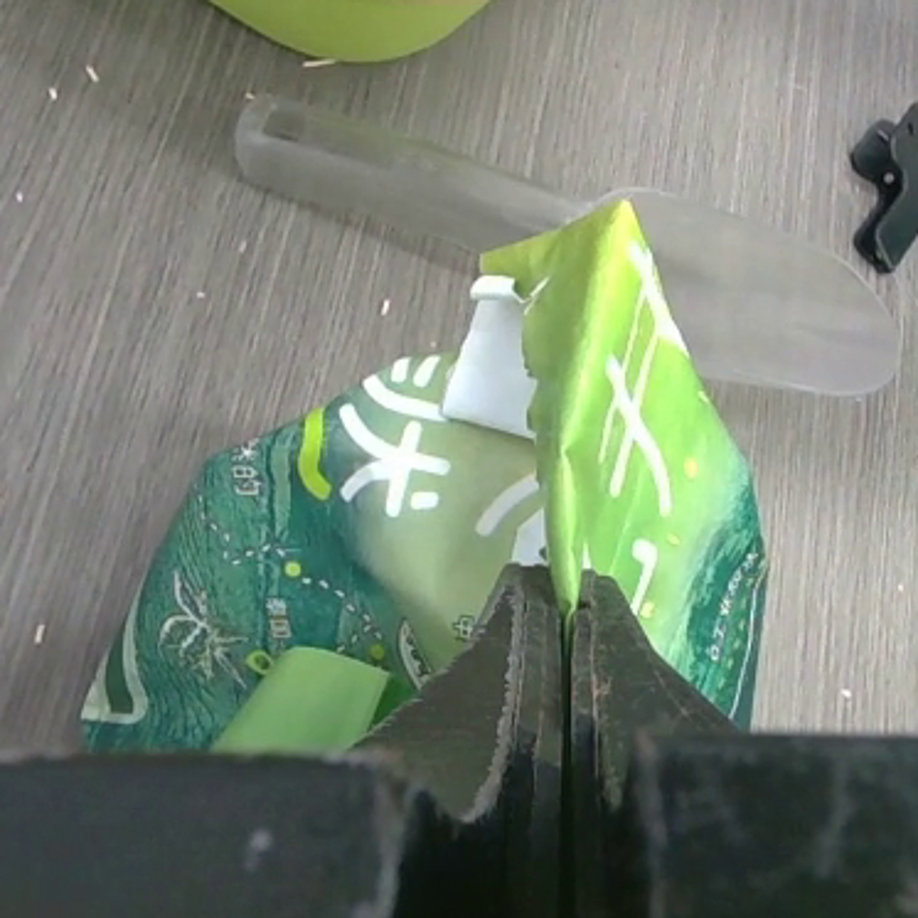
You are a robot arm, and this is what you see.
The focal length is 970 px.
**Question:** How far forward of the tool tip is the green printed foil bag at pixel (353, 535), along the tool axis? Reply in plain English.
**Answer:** 17 millimeters or so.

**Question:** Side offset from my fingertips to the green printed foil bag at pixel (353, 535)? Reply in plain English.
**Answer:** I'd say 36 millimeters left.

